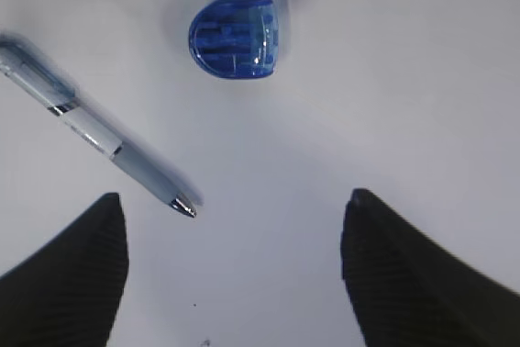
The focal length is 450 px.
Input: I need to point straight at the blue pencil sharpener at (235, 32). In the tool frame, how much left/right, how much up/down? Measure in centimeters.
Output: 0.4 right and 2.1 up
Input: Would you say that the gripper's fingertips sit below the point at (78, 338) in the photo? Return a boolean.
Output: False
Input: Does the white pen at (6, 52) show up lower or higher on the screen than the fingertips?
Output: Higher
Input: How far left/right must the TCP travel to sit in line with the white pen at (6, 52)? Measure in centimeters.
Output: 11.0 left
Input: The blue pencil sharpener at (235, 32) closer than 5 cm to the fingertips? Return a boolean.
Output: False
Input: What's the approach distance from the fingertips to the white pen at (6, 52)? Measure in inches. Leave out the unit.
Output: 4.8
